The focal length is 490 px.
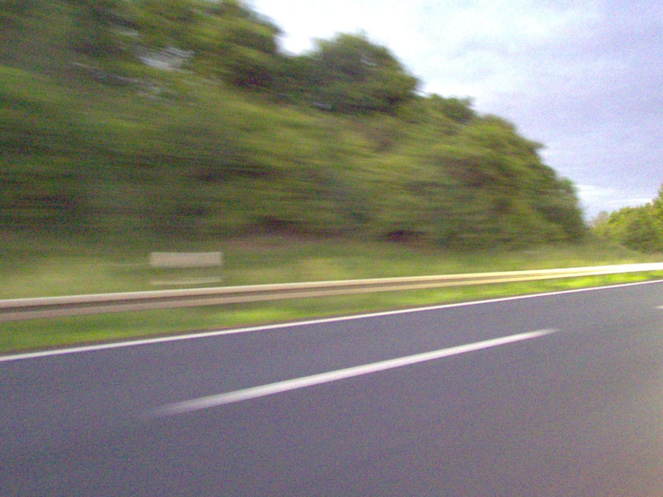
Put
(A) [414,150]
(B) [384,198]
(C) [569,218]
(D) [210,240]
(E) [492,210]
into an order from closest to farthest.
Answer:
(D) [210,240] → (B) [384,198] → (A) [414,150] → (E) [492,210] → (C) [569,218]

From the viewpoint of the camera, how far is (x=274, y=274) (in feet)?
46.8

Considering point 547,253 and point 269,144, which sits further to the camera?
point 547,253

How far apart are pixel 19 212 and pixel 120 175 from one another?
2570 millimetres

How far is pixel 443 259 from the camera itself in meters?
20.0

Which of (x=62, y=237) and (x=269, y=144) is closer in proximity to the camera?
(x=62, y=237)

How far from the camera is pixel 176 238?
48.5 feet

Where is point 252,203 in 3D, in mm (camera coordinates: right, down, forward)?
(-2539, -1414, 15954)

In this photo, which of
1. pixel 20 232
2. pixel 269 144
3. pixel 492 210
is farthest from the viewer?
pixel 492 210

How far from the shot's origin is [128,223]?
45.0 feet

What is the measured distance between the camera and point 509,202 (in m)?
24.2

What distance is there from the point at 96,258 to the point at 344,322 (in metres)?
6.88

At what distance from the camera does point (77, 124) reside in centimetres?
1412

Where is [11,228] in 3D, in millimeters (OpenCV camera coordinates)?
(-7933, -468, 12521)

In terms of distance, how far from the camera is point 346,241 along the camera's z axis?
18.5m

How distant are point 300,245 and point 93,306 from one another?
9183mm

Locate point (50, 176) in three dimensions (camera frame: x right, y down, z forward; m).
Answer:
(-7.09, -1.75, 12.72)

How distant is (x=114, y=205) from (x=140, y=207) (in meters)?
1.02

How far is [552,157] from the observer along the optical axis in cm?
3606

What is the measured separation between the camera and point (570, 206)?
2905cm

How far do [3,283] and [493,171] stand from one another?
18.6 m

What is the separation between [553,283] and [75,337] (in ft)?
49.5

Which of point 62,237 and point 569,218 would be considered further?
point 569,218
